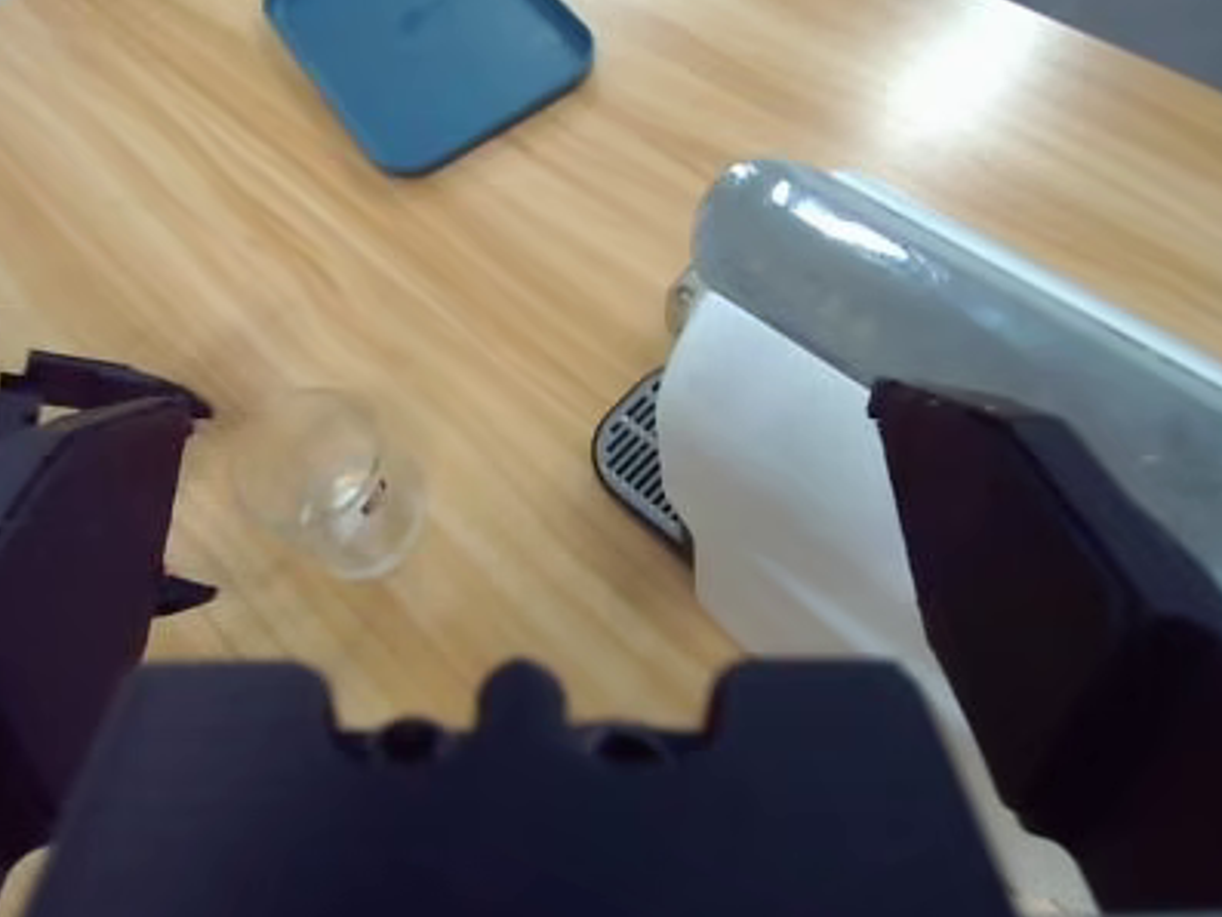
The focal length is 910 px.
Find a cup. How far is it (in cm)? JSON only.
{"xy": [318, 469], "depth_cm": 50.4}
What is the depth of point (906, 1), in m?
0.575
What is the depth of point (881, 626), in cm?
27.1
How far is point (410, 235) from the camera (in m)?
0.564
